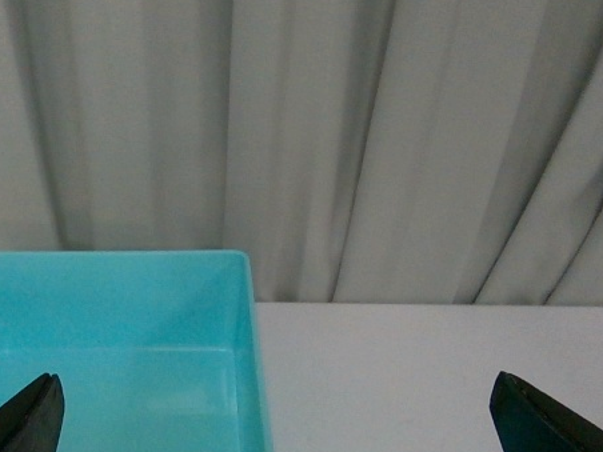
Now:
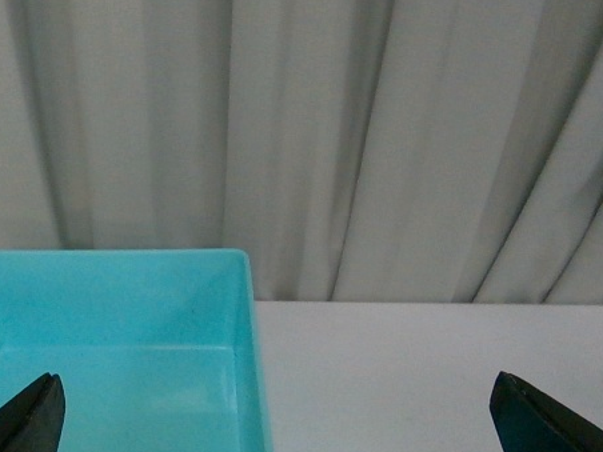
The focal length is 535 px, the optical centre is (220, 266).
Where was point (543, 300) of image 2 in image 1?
[545, 302]
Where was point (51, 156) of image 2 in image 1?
[51, 157]
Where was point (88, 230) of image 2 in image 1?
[88, 231]
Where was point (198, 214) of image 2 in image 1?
[198, 215]
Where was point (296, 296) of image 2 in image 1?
[297, 298]
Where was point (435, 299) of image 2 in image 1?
[436, 300]
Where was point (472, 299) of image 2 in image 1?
[474, 300]
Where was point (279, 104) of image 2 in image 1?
[279, 105]
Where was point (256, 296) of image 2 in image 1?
[257, 298]
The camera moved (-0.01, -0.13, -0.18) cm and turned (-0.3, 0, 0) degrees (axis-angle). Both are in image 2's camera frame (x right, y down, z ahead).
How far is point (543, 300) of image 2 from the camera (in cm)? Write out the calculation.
Match in image 1: (545, 302)
Lens distortion: small
With the camera's turn undone = (545, 302) rotated by (0.3, 0, 0) degrees = (545, 299)
Shift in x = 545 − 543 = 2 px, too small to triangulate
Depth ≈ 57.2 cm
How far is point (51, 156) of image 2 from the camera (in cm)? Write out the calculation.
Match in image 1: (51, 157)
Lens distortion: small
With the camera's turn undone = (51, 157) rotated by (0.3, 0, 0) degrees = (51, 154)
Shift in y = 154 − 156 = -2 px, too small to triangulate
Depth ≈ 48.5 cm
